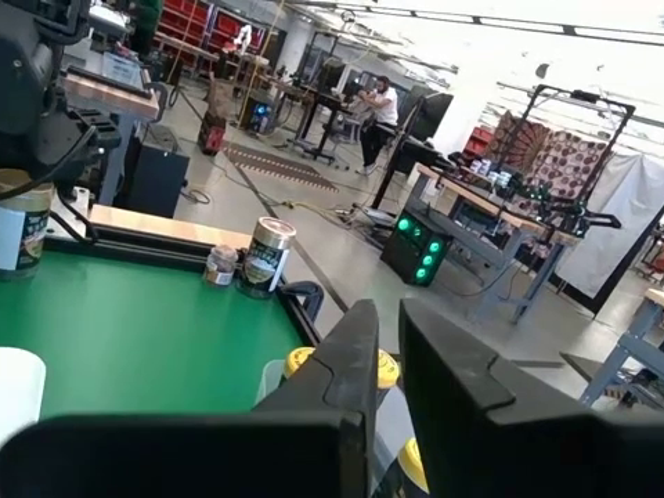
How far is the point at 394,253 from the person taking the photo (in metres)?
3.74

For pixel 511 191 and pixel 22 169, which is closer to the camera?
pixel 22 169

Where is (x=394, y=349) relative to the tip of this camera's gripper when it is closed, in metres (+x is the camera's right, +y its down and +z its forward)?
(0.343, 0.547, 2.420)

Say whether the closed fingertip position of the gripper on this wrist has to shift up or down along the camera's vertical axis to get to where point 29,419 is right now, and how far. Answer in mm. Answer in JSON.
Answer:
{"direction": "down", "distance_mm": 100}

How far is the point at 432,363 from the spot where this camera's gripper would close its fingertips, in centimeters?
3.0

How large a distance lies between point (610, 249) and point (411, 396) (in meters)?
4.90

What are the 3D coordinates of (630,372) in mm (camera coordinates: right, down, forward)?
(1999, 831, 2965)

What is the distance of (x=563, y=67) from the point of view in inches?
189.34

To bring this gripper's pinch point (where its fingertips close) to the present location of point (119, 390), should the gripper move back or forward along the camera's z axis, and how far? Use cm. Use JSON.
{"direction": "forward", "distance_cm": 31.3}

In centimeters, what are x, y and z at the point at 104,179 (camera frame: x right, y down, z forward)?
(-97.4, -29.9, 192.0)

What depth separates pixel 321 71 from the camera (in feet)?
17.47

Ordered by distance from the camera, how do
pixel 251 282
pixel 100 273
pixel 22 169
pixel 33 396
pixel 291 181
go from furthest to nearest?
1. pixel 291 181
2. pixel 251 282
3. pixel 100 273
4. pixel 22 169
5. pixel 33 396

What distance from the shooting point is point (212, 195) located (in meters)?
3.69

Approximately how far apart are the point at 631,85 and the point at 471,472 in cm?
569.8

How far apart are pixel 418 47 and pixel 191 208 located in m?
3.56

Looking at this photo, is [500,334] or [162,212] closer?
[162,212]

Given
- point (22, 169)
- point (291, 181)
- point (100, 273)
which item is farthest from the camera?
point (291, 181)

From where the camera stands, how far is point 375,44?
210.10 inches

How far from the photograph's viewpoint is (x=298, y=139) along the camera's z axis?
5.89 meters

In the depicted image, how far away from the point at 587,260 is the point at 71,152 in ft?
16.02

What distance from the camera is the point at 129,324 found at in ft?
1.69

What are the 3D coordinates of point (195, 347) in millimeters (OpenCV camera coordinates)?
(-158, 114, 521)

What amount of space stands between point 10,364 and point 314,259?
9.917 feet

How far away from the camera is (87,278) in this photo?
56.0 centimetres

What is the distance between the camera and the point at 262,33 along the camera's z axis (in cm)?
520.0

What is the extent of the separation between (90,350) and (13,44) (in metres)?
0.28
